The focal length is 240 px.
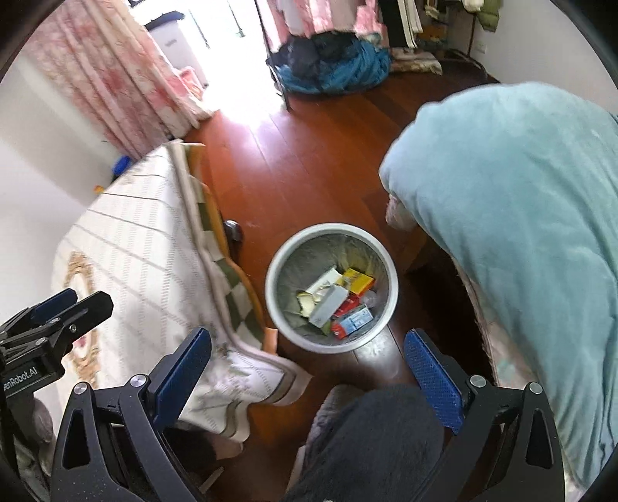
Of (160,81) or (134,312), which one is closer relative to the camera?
(134,312)

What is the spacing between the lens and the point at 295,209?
832mm

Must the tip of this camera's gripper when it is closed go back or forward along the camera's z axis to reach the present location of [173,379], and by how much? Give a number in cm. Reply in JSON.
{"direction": "back", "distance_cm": 5.7}

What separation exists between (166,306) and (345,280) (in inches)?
16.30

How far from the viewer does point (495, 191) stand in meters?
0.170

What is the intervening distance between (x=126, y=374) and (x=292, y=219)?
0.683 m

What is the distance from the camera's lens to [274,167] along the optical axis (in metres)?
0.922

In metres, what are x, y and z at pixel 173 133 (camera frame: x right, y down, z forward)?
(-0.801, -0.779, 1.120)

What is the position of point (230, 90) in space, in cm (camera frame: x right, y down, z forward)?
(-53.7, -121.3, 129.7)

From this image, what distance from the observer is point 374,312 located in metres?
0.499

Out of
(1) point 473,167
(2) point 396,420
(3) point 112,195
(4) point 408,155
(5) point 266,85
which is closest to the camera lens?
(1) point 473,167

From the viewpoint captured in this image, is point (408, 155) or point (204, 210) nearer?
point (408, 155)

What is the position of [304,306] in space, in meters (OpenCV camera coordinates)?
(-0.005, 0.109, 0.586)

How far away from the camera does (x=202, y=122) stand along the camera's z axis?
1200mm

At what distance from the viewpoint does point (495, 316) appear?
0.199m

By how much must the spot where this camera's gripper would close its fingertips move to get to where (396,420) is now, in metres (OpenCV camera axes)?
(0.098, 0.137, 0.079)

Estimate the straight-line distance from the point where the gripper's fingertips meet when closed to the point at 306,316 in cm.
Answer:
46.2

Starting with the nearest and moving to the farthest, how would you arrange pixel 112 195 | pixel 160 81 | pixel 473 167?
1. pixel 473 167
2. pixel 112 195
3. pixel 160 81

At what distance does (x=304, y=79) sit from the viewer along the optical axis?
0.900m

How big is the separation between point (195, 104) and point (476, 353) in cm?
176.4

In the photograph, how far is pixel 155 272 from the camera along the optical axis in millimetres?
325

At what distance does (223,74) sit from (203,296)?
6.797ft

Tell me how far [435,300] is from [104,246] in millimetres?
882

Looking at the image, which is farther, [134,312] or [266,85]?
[266,85]

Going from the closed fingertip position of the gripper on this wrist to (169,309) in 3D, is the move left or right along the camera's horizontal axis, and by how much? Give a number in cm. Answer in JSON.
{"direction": "left", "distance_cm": 19.9}

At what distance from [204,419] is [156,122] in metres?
1.449

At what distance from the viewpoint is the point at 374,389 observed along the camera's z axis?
0.593m
